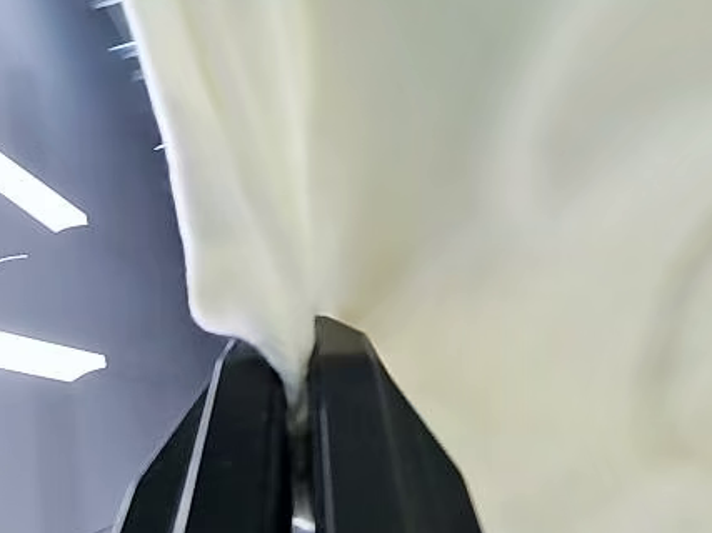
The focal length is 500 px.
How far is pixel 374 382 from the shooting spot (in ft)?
0.216

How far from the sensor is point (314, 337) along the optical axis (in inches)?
2.87

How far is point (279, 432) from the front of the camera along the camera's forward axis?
61 millimetres

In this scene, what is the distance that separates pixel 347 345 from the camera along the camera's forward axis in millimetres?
72

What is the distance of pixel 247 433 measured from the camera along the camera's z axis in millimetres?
60
